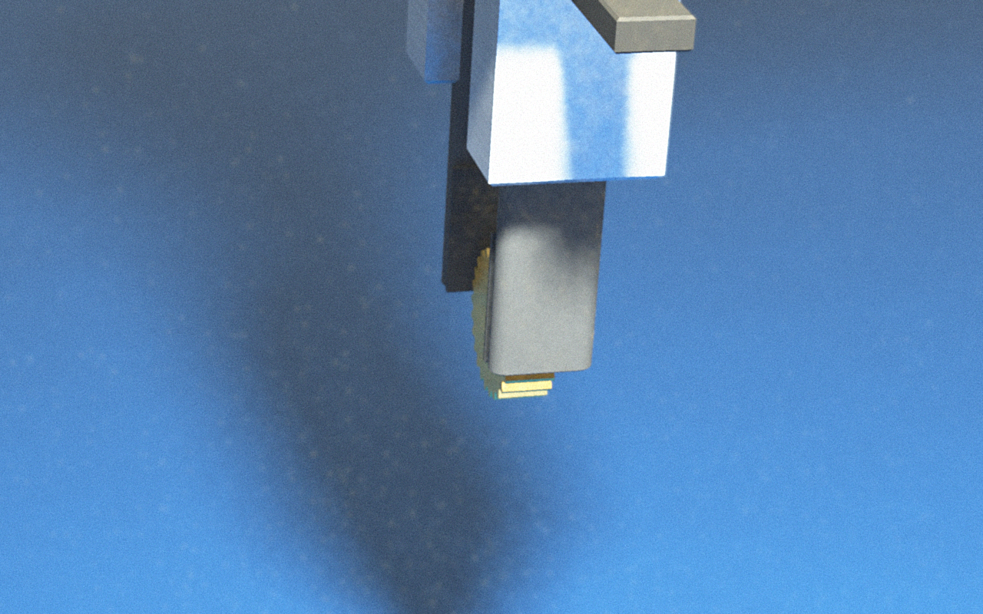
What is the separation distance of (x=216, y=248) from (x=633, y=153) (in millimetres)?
525

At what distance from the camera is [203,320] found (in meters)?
0.865

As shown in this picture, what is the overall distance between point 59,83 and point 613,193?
34.4cm

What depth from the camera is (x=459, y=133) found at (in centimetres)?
48.4

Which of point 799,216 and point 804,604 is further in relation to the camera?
point 799,216

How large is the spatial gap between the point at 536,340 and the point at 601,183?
32 millimetres

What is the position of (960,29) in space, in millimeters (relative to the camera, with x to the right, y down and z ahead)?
(241, -142, 1297)

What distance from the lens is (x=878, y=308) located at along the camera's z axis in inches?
33.82

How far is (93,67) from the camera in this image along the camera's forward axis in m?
1.262

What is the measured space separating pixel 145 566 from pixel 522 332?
23.3 centimetres

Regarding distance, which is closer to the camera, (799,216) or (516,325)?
(516,325)

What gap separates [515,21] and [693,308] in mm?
449

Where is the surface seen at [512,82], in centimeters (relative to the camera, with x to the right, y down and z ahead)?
(0.4, -3.8, 42.8)

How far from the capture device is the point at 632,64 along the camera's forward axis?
432 mm

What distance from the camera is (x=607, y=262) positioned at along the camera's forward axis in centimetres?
91.8

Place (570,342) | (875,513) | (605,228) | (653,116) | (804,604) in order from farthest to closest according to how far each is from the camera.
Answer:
(605,228), (875,513), (804,604), (570,342), (653,116)

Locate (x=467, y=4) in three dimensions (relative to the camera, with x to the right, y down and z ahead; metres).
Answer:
(-0.005, -0.057, 0.473)

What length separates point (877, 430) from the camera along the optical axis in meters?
0.748

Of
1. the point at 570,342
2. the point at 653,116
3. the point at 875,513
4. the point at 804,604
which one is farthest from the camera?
the point at 875,513

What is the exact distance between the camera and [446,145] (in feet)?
3.579

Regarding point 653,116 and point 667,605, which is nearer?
point 653,116

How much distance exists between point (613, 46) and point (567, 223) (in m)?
0.067

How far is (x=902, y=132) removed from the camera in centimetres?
109.3
